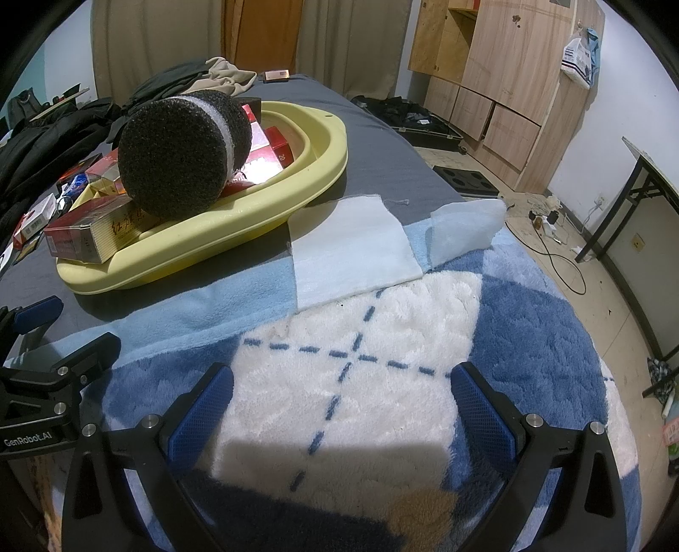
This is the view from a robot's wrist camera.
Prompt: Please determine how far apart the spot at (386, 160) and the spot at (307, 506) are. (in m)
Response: Approximately 0.258 m.

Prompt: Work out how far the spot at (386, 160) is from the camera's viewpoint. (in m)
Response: Approximately 0.233 m.

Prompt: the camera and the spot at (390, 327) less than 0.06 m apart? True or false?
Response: False.

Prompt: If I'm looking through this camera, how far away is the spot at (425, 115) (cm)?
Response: Approximately 142.8 cm.

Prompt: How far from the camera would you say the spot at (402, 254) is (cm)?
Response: Approximately 14.8 cm.

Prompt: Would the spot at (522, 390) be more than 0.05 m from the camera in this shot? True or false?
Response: True.

